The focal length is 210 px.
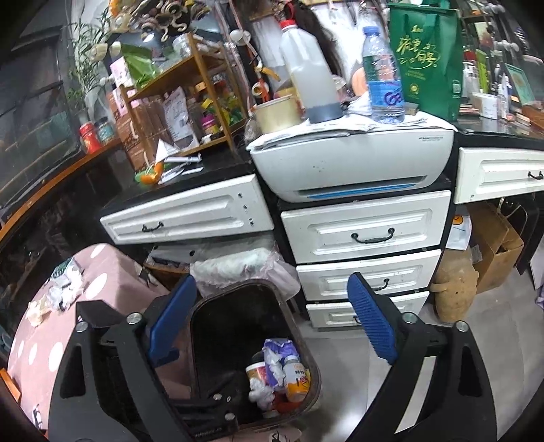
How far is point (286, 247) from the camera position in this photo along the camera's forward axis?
0.584m

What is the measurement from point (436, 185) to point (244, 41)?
71.7 centimetres

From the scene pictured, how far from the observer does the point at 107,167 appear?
3.467ft

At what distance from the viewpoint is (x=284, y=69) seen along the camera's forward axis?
23.84 inches

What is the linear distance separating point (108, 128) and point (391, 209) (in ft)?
4.081

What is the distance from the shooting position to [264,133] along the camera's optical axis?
0.439 m

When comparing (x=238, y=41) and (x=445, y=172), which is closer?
(x=445, y=172)

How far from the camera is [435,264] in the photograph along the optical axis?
1.540 ft

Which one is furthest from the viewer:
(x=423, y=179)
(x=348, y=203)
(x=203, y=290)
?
(x=203, y=290)

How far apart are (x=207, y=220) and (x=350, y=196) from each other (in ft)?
1.204

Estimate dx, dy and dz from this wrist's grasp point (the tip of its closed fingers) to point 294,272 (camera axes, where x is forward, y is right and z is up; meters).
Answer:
(0.460, 0.060, -0.116)

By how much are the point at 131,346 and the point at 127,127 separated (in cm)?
100.1

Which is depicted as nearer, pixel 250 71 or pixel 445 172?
pixel 445 172

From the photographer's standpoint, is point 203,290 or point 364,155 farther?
point 203,290

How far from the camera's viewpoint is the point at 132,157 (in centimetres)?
80.1

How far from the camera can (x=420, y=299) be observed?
540 millimetres

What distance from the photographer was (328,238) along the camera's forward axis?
0.509 m

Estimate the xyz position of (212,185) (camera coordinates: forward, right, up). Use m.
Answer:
(0.484, -0.145, 0.084)

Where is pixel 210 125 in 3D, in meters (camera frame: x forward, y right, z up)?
(0.673, -0.225, 0.339)

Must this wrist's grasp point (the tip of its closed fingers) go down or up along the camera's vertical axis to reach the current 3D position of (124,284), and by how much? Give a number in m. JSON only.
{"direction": "down", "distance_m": 0.075}

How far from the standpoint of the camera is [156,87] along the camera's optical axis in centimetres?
54.0

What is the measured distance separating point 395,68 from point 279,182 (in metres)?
0.322

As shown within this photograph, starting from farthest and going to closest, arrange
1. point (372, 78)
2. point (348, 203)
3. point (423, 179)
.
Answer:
point (348, 203)
point (423, 179)
point (372, 78)

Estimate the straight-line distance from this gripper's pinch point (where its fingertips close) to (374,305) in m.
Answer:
0.066

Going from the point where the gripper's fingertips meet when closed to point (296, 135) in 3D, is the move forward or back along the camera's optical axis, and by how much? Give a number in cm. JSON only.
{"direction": "forward", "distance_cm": 21.9}

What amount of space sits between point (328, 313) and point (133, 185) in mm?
990

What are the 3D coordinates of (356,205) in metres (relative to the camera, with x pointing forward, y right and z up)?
(0.440, 0.186, 0.032)
